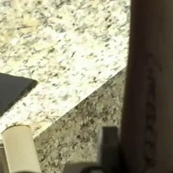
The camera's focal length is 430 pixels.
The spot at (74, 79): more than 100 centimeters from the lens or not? Nope.
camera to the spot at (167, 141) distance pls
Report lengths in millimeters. 142 millimeters.
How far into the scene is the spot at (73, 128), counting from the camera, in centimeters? 87.1 centimeters.
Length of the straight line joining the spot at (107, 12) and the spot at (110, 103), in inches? 8.4 inches.
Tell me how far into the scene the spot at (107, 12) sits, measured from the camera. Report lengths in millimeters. 650 millimeters.
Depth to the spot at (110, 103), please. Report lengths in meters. 0.810 meters.
